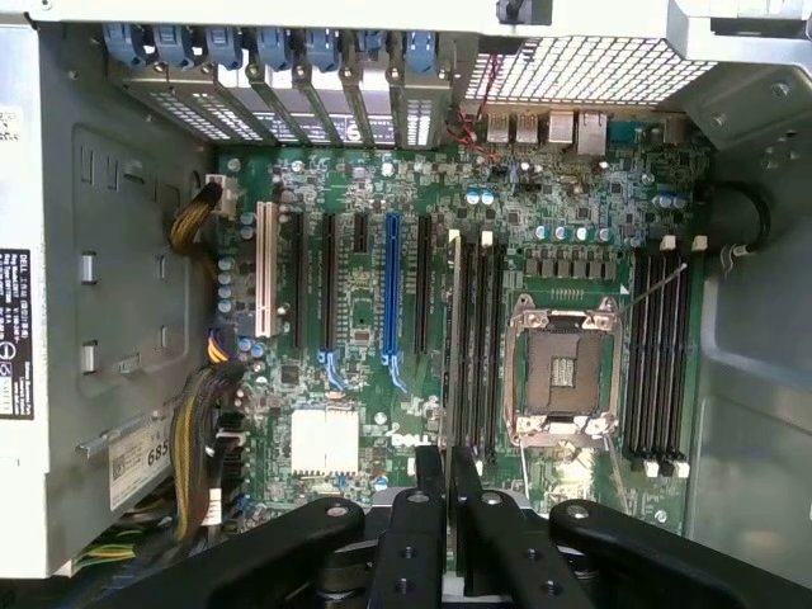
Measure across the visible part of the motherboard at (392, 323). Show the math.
True size ≈ 32.1 cm
Edges: (217, 322), (697, 327)
Size in pixels = √((697 - 217)² + (327 - 322)²) = 480 px
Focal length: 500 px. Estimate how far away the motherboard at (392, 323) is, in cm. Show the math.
Distance from the camera = focal length · true size / size in pixels = 500 · 32.1 / 480 = 33.4 cm
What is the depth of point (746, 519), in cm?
28.4
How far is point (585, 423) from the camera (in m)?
0.335
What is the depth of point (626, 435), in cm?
33.5
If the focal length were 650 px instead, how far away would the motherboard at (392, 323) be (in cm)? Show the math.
Distance from the camera = focal length · true size / size in pixels = 650 · 32.1 / 480 = 43.5 cm
